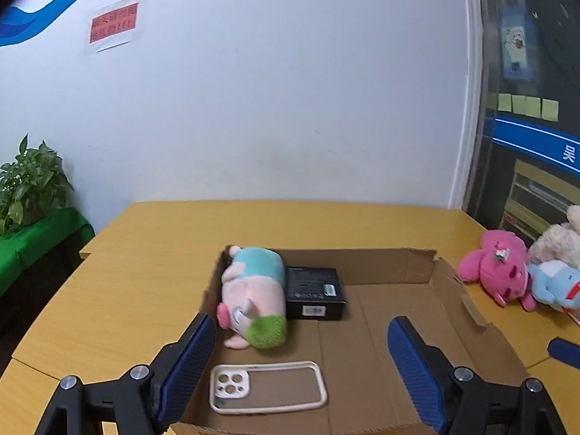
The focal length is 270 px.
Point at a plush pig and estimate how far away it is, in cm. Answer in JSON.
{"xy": [251, 308], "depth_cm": 35.5}
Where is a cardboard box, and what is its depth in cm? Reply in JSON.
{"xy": [369, 412], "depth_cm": 30.9}
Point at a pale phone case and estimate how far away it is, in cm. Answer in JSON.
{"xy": [290, 386], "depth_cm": 33.3}
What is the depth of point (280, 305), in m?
0.39
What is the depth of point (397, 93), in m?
0.83
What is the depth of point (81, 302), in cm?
43.6
